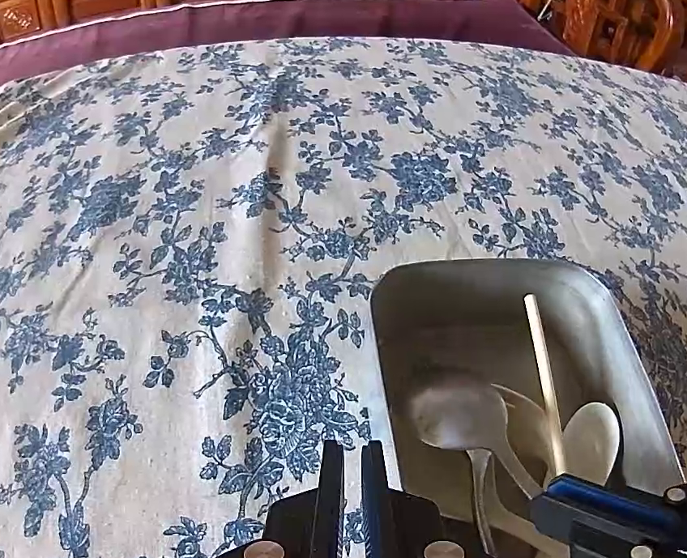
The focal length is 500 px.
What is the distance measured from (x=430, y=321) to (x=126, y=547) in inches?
7.22

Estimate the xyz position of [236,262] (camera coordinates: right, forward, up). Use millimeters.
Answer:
(-64, 295, 10)

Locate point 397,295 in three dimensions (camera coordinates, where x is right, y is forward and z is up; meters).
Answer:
(0.025, 0.228, -0.007)

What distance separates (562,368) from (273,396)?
0.155m

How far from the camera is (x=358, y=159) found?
0.370 meters

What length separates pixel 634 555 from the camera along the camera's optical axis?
113mm

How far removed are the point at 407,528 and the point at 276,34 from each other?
0.902 metres

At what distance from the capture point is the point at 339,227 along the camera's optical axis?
1.046 ft

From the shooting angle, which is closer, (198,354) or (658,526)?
(658,526)

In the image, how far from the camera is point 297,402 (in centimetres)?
23.7

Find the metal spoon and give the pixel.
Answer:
(456,414)

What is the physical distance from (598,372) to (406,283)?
0.110 m

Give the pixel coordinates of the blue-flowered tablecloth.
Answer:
[112,308]

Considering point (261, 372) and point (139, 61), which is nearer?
point (261, 372)

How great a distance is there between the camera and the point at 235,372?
244mm

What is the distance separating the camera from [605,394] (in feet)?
0.723

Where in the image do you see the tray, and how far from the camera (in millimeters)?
(630, 349), 201 millimeters

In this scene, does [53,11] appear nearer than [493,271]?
No

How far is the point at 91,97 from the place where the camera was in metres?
0.447

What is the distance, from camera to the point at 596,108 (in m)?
0.477
